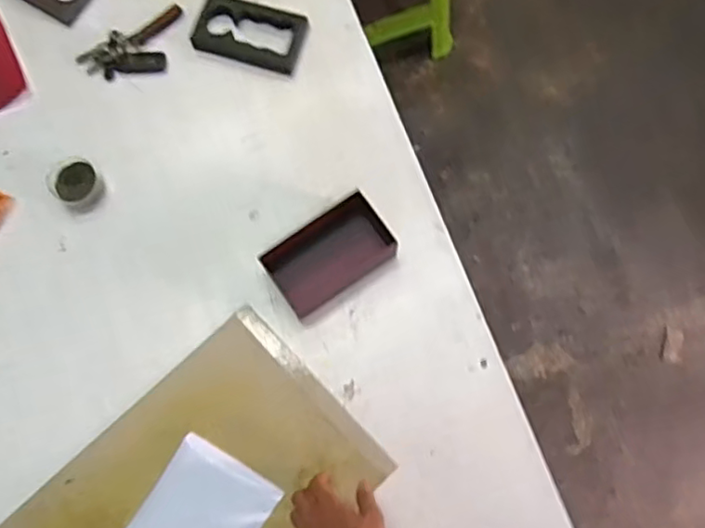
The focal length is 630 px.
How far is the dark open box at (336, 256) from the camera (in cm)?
79.4
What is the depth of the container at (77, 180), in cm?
82.0
